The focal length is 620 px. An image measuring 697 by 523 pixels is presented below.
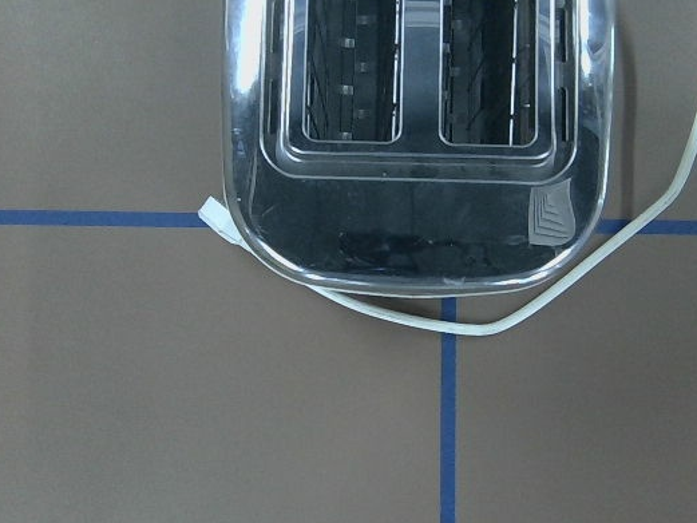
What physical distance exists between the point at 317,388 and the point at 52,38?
303mm

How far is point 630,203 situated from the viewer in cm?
41.9

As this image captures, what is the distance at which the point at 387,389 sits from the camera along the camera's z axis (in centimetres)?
41.5

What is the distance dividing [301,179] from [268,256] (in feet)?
0.105

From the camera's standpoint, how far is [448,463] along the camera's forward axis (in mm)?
411

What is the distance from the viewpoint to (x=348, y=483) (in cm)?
41.2

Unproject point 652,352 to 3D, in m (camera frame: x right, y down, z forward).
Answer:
(0.205, 0.061, 0.412)

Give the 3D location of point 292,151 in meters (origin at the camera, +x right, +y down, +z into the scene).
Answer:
(-0.022, -0.042, 0.239)

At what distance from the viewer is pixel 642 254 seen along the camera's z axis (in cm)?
41.7

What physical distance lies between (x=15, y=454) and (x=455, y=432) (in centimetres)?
29.3

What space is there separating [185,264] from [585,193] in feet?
0.906

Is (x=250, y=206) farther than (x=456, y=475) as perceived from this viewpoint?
No

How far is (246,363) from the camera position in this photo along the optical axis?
419 mm

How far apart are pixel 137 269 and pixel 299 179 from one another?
22.7cm

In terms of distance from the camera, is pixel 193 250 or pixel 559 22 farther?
pixel 193 250

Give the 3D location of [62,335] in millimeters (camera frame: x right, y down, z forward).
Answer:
(-192, 49, 423)

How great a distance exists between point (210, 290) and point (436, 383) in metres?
0.164

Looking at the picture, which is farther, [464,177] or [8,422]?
[8,422]

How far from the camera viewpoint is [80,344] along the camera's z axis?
0.423 metres

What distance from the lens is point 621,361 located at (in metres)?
0.412

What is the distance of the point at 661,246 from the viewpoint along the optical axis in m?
0.417
